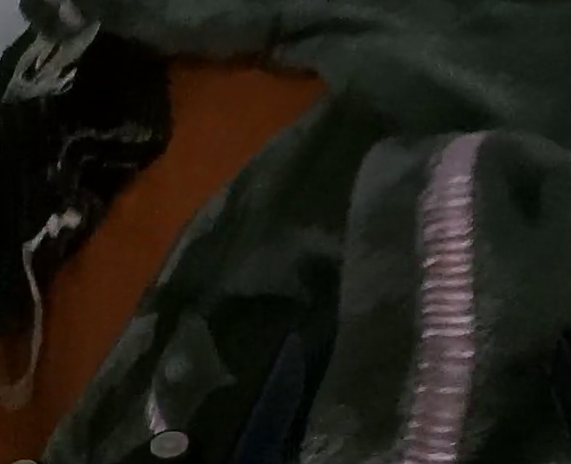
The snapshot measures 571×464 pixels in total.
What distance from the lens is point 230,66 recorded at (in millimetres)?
411

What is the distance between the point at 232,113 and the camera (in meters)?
0.379

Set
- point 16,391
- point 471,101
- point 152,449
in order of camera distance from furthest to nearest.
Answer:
point 16,391
point 471,101
point 152,449

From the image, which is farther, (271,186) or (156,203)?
(156,203)

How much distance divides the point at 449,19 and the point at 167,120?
0.247 meters

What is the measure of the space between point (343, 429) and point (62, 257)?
13.64 inches

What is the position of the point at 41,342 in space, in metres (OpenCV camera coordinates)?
(-0.197, 0.086, 0.387)

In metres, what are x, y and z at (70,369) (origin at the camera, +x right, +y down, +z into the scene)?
(-0.158, 0.097, 0.355)

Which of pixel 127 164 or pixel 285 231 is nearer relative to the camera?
pixel 285 231

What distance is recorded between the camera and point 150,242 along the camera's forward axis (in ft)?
1.199

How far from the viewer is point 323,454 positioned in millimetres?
148

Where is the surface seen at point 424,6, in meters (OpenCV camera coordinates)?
(0.075, -0.129, 0.278)

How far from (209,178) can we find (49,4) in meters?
0.257

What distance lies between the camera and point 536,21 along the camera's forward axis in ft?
0.712

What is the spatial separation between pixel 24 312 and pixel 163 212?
167mm

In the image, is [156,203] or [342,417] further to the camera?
[156,203]

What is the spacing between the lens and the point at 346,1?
320 millimetres

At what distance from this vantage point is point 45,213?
0.418 metres

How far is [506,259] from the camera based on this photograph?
5.34 inches

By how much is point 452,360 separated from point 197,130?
305mm

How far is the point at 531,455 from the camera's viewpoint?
119mm

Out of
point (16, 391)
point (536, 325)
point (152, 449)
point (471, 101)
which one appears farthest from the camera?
point (16, 391)

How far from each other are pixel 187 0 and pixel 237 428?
373mm
